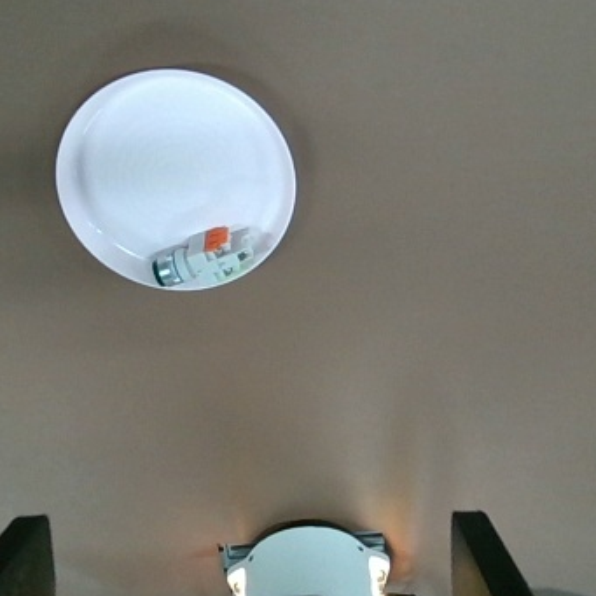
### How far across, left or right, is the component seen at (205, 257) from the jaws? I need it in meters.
left: 0.058 m

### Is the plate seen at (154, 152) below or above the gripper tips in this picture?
above

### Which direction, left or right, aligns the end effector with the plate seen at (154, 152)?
left

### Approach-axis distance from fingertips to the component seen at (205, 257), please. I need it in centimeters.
38.0 cm

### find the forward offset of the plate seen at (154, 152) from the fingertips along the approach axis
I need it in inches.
14.8 in

